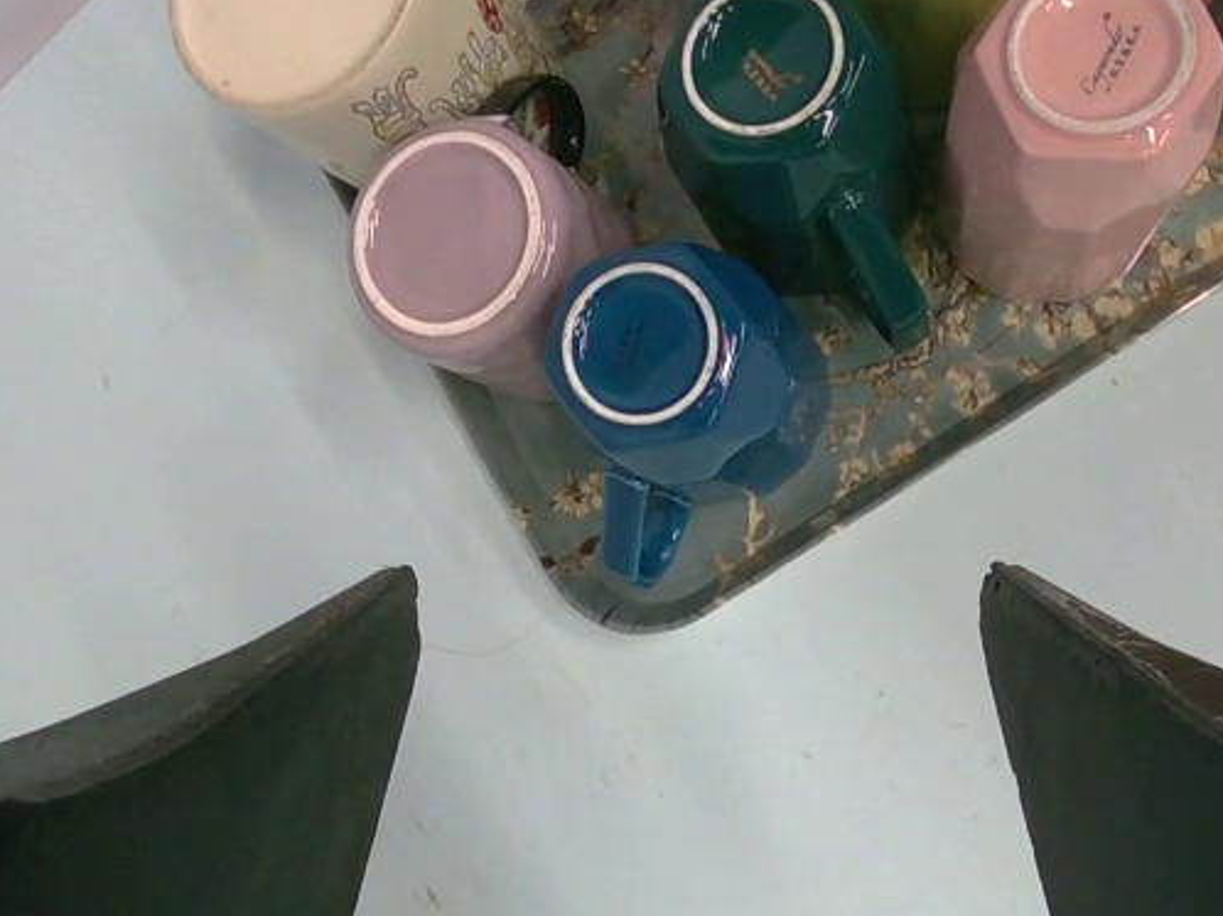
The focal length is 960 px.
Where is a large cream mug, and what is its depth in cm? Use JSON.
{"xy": [340, 11], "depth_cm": 31.2}
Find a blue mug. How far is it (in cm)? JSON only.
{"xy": [683, 367], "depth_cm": 27.1}
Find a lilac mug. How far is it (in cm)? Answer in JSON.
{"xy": [475, 224], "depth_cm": 32.1}
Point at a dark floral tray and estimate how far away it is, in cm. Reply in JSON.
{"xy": [993, 359], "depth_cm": 36.1}
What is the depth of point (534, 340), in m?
0.329
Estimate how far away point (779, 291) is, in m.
0.370
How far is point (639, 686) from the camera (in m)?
0.385
